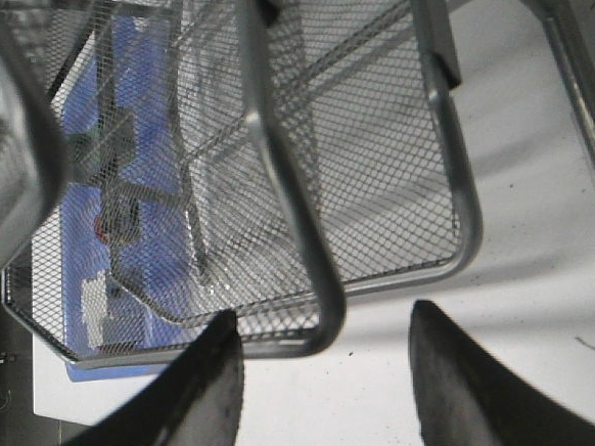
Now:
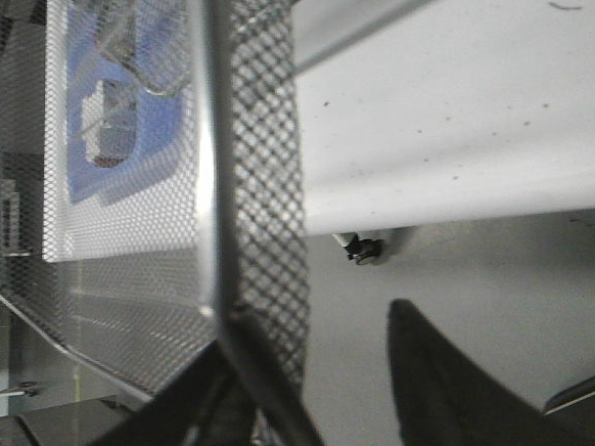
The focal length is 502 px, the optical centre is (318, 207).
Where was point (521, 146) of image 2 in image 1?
out of view
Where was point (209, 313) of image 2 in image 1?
moved
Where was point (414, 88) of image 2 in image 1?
hidden
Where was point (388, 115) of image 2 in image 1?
hidden
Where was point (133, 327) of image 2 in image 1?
out of view
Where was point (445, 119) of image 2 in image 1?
hidden
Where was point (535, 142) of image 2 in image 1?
out of view
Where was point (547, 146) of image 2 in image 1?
out of view
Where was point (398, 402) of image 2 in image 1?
on the gripper
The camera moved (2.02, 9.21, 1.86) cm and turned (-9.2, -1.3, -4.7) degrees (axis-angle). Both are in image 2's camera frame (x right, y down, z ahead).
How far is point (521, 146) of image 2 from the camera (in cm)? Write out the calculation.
In image 1: out of view, so can't triangulate
Estimated depth ≈ 15.7 cm
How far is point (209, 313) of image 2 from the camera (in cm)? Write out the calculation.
In image 1: it moved, so can't triangulate
Estimated depth ≈ 7.0 cm
